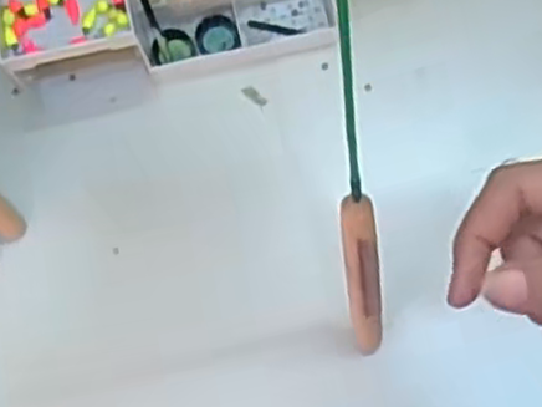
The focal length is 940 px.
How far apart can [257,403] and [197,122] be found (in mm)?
205

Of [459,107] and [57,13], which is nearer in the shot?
[57,13]

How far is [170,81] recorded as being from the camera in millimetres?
689

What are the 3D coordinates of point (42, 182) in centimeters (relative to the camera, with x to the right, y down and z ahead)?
(-16.6, -1.6, 69.1)

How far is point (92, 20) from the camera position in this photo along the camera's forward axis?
0.620m

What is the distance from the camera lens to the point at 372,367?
2.209 feet

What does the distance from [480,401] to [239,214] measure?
0.213 metres

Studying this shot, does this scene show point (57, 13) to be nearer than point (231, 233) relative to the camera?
Yes

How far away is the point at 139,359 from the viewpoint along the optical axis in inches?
26.88

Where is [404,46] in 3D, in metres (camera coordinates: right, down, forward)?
(0.101, -0.118, 0.704)

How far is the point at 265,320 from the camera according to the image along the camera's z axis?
27.01 inches

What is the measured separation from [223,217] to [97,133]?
4.34 inches

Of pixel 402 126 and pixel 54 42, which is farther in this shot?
pixel 402 126

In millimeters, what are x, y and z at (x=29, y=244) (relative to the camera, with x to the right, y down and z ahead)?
(-174, 29, 686)

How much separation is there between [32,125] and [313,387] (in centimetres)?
27.9

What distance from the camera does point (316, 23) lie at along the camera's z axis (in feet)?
2.305

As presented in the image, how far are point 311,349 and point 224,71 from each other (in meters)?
0.210

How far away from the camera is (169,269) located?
68.8 centimetres

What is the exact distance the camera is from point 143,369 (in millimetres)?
682

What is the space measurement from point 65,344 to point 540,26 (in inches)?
16.55

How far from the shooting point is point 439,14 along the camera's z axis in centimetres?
70.7
